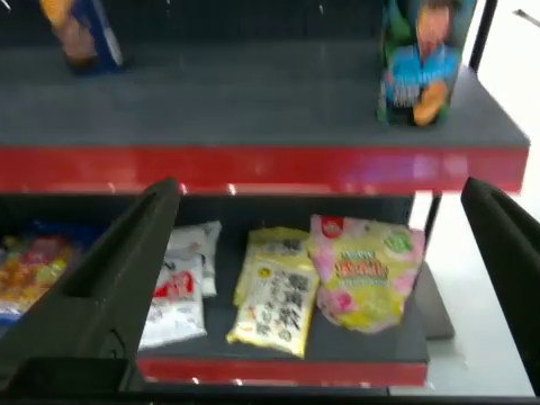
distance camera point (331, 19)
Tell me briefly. 20.8 inches, roughly.
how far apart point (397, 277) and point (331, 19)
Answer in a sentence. The distance is about 15.6 inches.
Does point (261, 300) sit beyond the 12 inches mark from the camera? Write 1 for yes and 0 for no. 1
